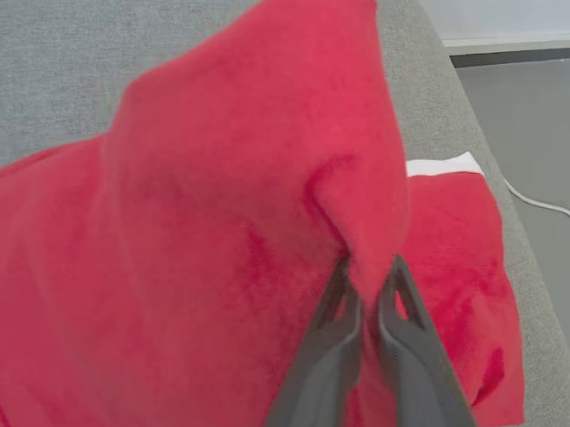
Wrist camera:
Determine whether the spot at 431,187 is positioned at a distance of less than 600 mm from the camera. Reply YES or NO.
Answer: YES
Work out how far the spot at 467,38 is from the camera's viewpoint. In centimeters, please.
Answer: 66.5 cm
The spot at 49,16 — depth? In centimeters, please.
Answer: 29.3 cm
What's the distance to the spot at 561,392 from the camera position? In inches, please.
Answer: 9.0 in
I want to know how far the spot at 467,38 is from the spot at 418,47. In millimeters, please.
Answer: 407 mm
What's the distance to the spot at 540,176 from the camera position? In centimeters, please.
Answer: 66.7 cm
